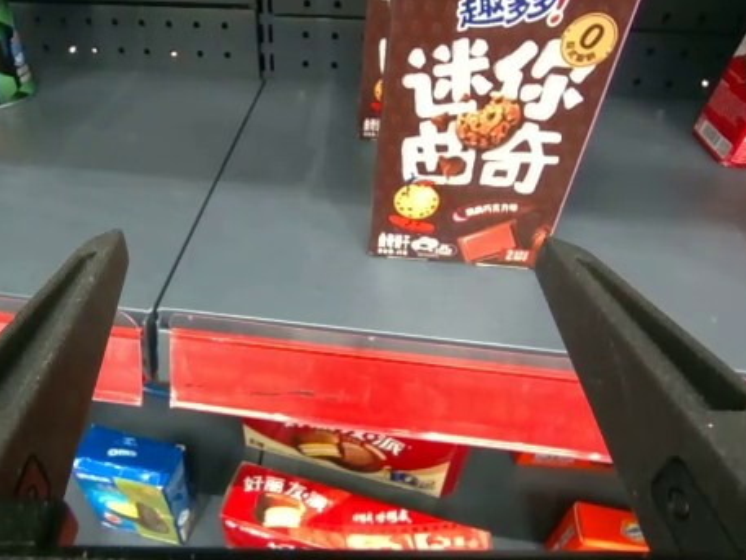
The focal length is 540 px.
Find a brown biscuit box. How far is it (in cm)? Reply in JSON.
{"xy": [505, 38], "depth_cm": 20.9}
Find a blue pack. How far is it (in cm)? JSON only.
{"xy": [128, 469], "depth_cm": 49.6}
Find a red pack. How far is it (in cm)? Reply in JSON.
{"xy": [284, 513], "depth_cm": 48.8}
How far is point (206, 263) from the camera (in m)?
0.291
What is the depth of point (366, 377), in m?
0.247
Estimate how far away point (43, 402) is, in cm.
7.9
